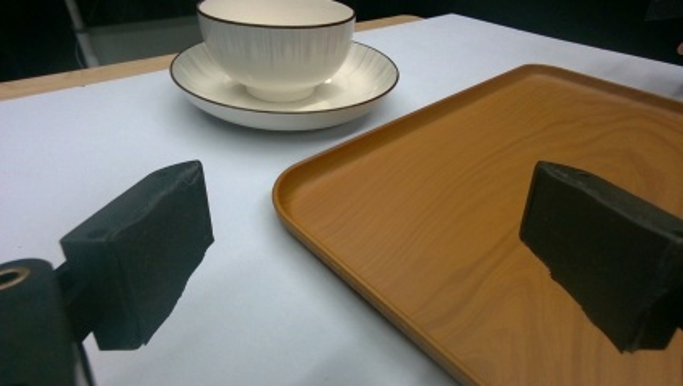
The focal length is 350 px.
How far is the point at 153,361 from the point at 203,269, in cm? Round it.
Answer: Roughly 4 cm
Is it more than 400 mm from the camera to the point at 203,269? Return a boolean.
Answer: False
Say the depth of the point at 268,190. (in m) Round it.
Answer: Roughly 0.20 m
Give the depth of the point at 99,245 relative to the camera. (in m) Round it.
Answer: Roughly 0.06 m
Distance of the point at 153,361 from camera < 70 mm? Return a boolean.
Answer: False
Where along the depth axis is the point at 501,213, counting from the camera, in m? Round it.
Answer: Roughly 0.20 m
